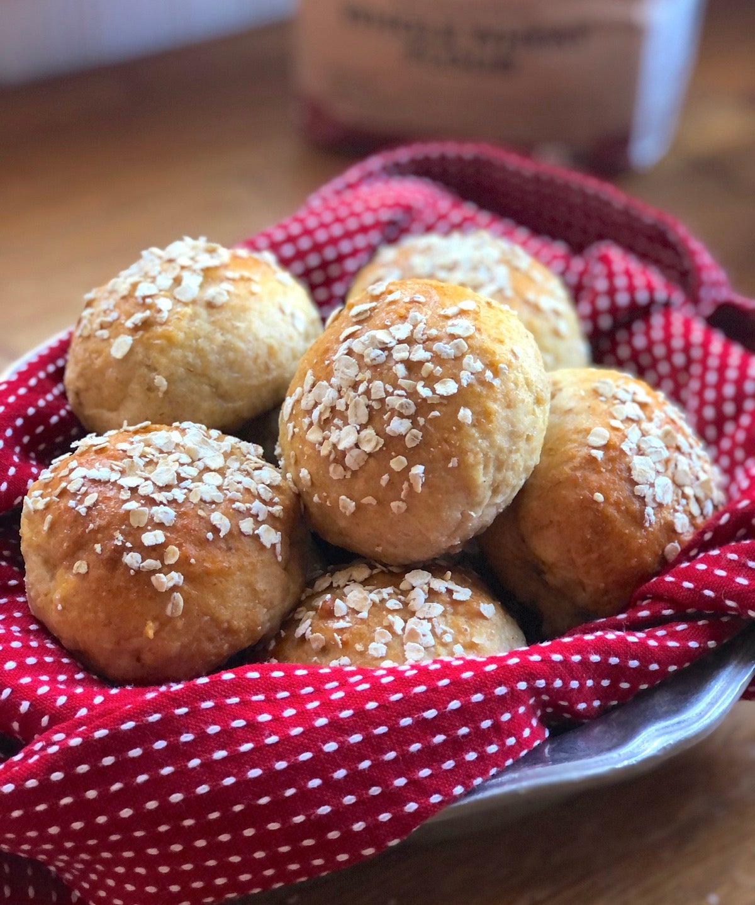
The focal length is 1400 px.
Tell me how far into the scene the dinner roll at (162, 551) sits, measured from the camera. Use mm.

354 millimeters

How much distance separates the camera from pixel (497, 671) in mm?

342 millimeters

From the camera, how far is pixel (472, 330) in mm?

369 millimeters

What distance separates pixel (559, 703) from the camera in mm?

346 millimeters

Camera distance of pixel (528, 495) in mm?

385 millimeters

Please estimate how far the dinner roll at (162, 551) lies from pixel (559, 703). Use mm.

106 millimeters

